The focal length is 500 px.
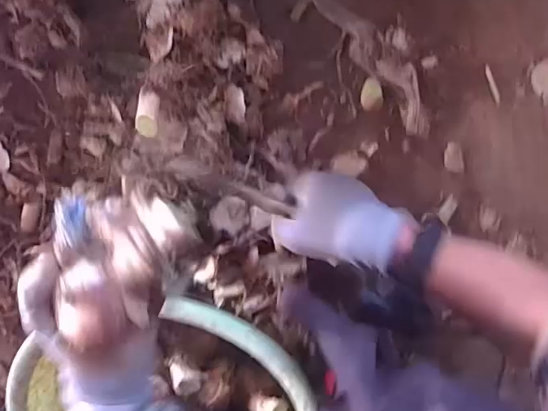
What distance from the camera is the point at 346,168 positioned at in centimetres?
54.5

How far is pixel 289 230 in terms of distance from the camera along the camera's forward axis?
17.25 inches

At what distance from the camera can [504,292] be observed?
35.2cm

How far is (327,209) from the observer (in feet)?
1.42

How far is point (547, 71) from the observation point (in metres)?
0.52

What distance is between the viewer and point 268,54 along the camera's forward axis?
49.6 cm

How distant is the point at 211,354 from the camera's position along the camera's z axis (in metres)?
0.54

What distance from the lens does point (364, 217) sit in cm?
41.8
